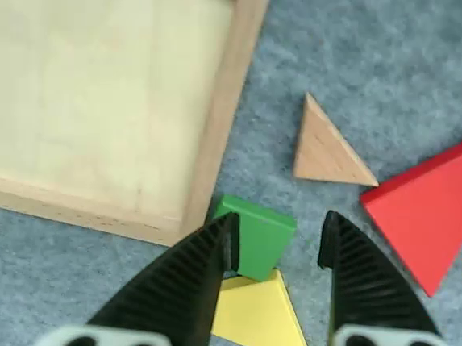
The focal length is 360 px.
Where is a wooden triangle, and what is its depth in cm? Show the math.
Location: (326, 156)
Endpoints: (294, 176), (343, 138)
Size in pixels = √((343 − 294)² + (176 − 138)²) = 62 px
True size ≈ 2.4 cm
Depth = focal length × true size / size in pixels = 360 × 2.4 / 62 = 13.9 cm
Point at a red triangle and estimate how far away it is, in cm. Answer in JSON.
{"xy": [436, 204], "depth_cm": 14.7}
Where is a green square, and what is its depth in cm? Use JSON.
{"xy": [256, 238], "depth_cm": 15.9}
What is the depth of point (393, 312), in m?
0.082
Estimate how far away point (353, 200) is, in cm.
15.8
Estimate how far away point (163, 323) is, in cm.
7.9
